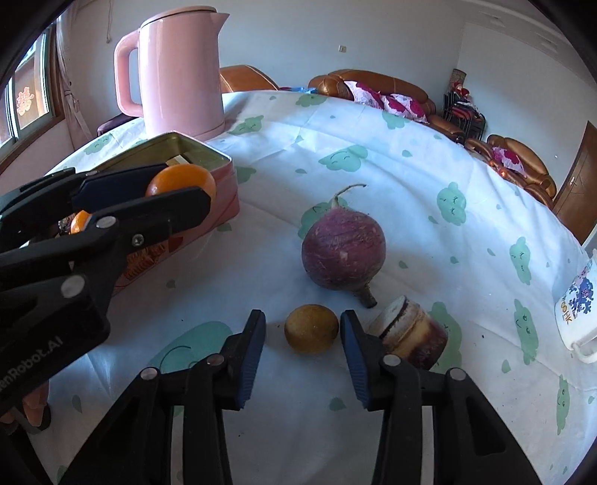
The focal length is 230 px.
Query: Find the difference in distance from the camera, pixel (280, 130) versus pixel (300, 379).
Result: The depth gap between pixel (300, 379) and the farther pixel (280, 130) is 0.195 m.
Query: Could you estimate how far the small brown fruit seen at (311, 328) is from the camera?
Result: The small brown fruit seen at (311, 328) sits 0.106 m from the camera.
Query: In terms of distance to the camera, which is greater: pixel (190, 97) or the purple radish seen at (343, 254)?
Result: Of the pair pixel (190, 97) and the purple radish seen at (343, 254), the one farther out is pixel (190, 97).
